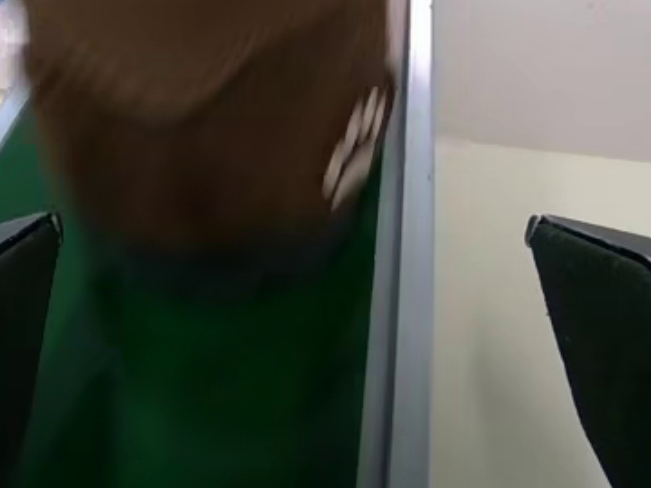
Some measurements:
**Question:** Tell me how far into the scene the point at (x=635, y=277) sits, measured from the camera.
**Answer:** 8.5 cm.

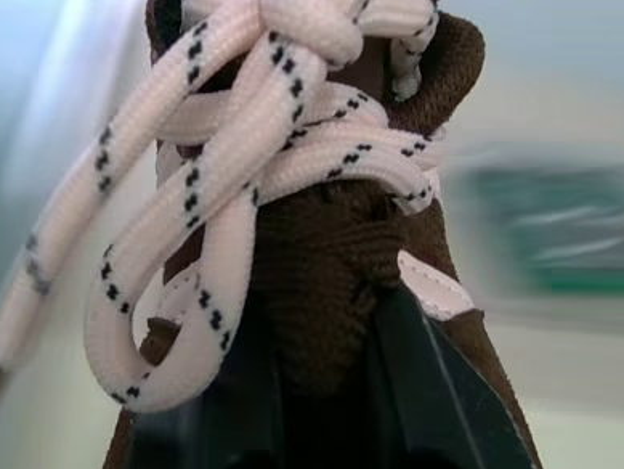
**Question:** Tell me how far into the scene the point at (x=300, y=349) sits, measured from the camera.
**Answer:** 7.0 cm.

